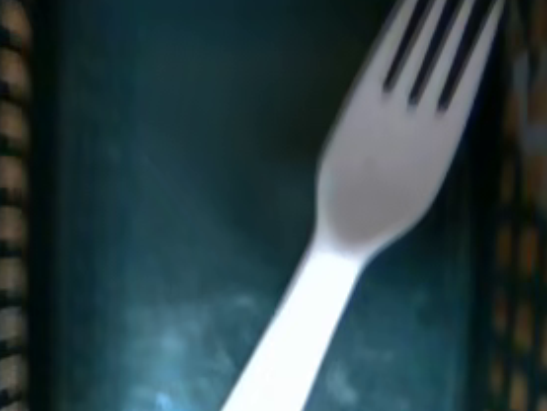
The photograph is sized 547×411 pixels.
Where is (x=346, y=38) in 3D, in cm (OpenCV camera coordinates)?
(1.5, -3.7, 15.1)

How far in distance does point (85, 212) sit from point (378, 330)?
0.078 metres

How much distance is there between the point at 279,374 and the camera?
153 mm

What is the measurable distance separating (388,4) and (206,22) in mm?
41

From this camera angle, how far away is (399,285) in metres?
0.148

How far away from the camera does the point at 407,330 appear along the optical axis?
0.148m

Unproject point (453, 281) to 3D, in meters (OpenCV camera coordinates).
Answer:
(0.037, 0.017, 0.146)

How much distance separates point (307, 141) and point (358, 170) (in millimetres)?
13

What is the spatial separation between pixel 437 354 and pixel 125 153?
0.288ft

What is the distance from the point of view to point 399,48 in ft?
0.489

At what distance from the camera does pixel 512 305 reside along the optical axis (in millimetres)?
136

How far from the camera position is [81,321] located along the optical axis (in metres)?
0.163

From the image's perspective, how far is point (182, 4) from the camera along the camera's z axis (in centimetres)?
15.9

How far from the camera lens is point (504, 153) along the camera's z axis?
0.142 meters

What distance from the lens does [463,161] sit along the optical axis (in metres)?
0.147

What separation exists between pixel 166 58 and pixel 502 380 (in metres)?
0.104

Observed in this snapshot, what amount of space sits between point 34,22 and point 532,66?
11.0cm

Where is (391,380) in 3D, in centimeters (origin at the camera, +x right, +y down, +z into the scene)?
(2.6, 3.9, 14.9)
